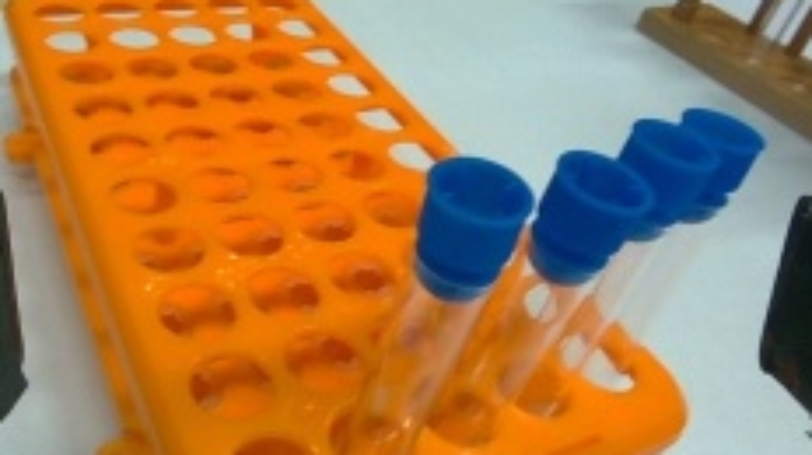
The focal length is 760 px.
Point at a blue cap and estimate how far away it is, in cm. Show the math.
Location: (481, 201)
Edge pixels: (433, 293), (493, 162)
Apparent size = sqrt((493 - 433)**2 + (293 - 162)**2) = 144 px
Physical size ~ 2.2 cm
Distance = focal length * physical size / apparent size = 760 * 2.2 / 144 = 11.6 cm
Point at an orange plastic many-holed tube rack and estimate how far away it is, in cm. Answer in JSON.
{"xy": [229, 148], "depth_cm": 23.3}
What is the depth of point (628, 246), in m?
0.15
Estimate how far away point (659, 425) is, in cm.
17.7
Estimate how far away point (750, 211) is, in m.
0.35
